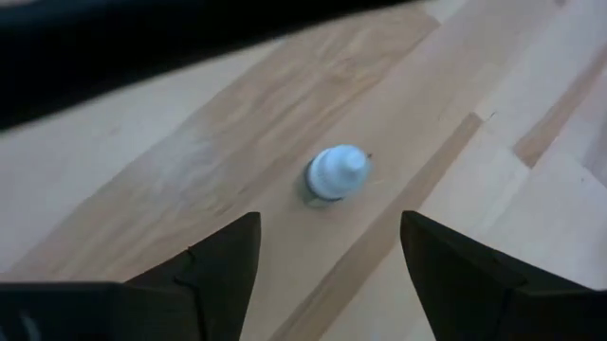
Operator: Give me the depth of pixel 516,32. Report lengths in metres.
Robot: 0.175 metres
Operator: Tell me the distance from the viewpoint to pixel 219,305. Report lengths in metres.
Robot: 0.070 metres
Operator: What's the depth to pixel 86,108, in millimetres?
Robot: 127 millimetres
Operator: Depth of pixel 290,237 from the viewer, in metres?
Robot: 0.131 metres
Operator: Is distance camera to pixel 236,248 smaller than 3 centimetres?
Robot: no
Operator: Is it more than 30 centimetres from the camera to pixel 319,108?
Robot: no
